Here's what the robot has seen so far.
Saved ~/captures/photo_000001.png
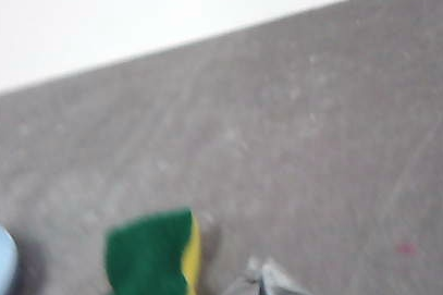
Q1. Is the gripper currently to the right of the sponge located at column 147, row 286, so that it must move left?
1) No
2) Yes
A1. 2

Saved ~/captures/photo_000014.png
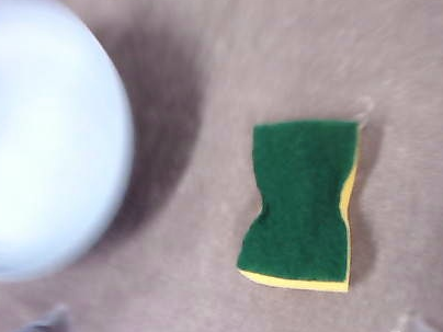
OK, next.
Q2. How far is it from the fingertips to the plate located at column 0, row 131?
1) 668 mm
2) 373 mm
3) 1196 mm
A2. 2

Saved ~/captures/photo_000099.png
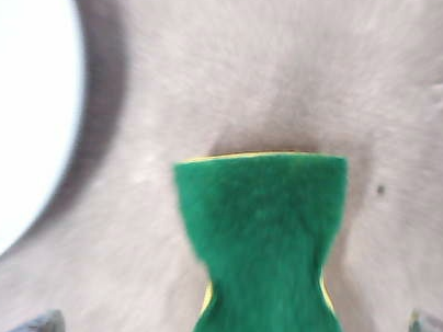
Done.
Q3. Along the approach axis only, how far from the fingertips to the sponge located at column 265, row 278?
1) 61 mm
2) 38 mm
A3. 1

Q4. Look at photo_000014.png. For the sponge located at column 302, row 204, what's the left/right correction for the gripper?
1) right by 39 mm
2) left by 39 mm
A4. 1

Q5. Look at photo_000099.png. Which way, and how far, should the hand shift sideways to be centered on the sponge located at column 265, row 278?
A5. right by 11 mm

